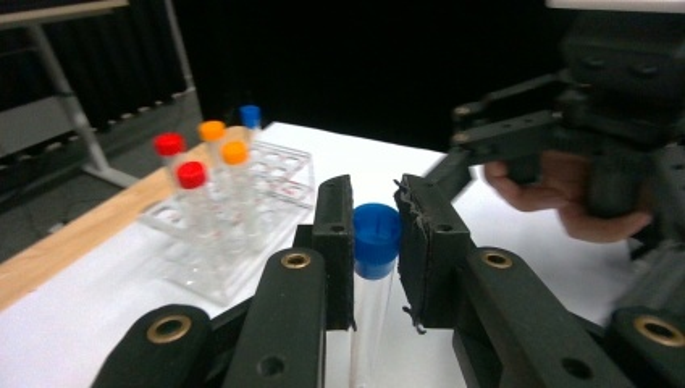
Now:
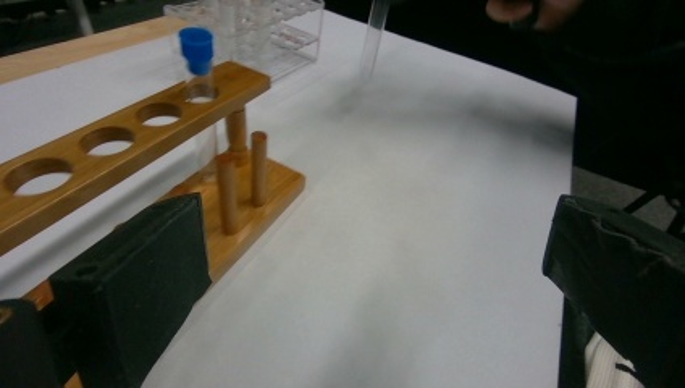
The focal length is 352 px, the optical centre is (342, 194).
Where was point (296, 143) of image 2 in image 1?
hidden
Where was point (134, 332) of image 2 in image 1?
on the gripper
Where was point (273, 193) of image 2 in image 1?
out of view
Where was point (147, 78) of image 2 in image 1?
[129, 282]
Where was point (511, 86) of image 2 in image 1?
hidden
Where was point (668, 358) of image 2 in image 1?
on the gripper
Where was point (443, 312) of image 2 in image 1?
out of view
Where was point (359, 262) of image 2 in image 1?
out of view
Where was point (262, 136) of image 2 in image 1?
out of view
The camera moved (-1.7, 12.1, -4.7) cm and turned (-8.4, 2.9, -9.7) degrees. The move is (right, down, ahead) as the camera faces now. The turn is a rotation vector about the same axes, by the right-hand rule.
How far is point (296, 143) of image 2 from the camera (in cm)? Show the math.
In image 1: hidden, so can't triangulate
Depth by eye ≈ 32.4 cm
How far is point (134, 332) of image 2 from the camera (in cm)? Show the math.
In image 1: it moves with the camera, so can't triangulate
Depth by eye ≈ 6.3 cm
